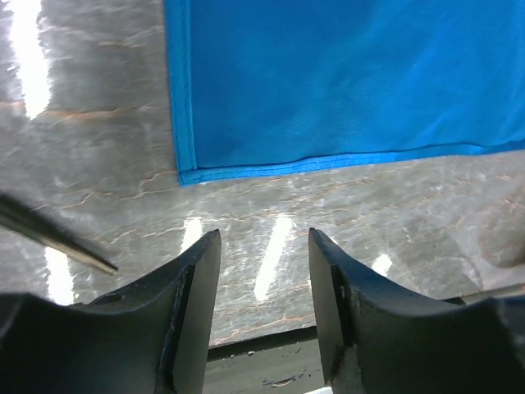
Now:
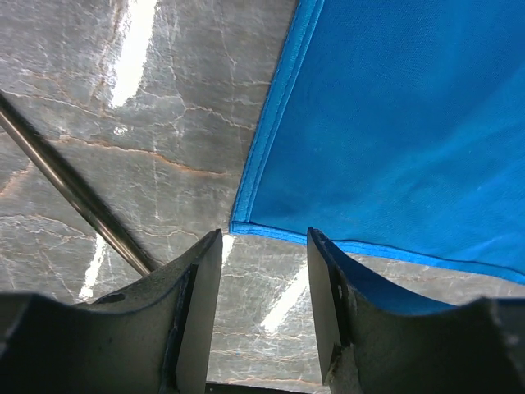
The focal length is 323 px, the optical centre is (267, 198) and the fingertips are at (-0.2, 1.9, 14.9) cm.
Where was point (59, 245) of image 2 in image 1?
out of view
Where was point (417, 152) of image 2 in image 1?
[344, 42]
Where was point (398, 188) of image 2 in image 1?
[336, 87]
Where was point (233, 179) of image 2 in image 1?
[131, 114]
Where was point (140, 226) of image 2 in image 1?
[43, 200]
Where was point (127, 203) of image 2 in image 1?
[13, 175]
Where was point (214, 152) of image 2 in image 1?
[95, 84]
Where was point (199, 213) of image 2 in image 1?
[107, 166]
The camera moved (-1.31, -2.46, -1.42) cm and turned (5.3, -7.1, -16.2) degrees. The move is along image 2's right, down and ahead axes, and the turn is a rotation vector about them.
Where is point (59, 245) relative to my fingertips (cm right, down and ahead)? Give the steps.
Same point in image 1: out of view, so can't triangulate
Depth by eye ≈ 16.4 cm
Right of the camera = (x - centre x) * depth / focal length = (59 - 267) * 16.4 / 323 = -10.6 cm
Down from the camera = (y - centre y) * depth / focal length = (245 - 198) * 16.4 / 323 = 2.4 cm
From the fingertips = (right, down, depth) - fingertips = (-10.6, 2.4, 16.4) - (-0.2, 1.9, 14.9) = (-10.4, 0.5, 1.5) cm
Is that point where the fingertips would close? no
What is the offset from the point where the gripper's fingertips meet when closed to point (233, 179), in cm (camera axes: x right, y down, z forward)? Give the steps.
Same point in image 1: (131, 114)
Lens distortion: small
Without the rotation = (131, 114) rotated by (-5.3, 7.1, 16.2) degrees = (201, 121)
Parallax in y = 121 - 179 = -58 px
Pixels from centre = 121 - 198 = -77 px
Depth = (focal length * move down - pixels from centre * move ahead) / parallax = (323 * (-2.46) - (-77) * (-1.42)) / (-58) = (-794.58 - 109.34) / (-58) = -903.92 / (-58) = 15.6 cm
Right of the camera = (x - centre x) * depth / focal length = (233 - 267) * 15.6 / 323 = -1.6 cm
Down from the camera = (y - centre y) * depth / focal length = (179 - 198) * 15.6 / 323 = -0.9 cm
From the fingertips = (right, down, depth) - fingertips = (-1.6, -0.9, 15.6) - (-0.2, 1.9, 14.9) = (-1.4, -2.8, 0.7) cm
Is that point where the fingertips would close? no
